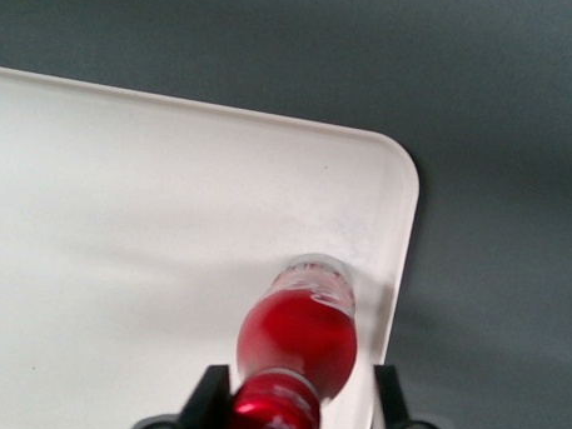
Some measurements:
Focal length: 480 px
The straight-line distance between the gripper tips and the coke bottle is 2.0 cm.
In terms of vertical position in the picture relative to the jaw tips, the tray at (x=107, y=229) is further up.
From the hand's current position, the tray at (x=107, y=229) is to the left.
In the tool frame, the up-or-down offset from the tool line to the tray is 2.7 cm up.
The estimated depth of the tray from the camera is 32.8 cm.
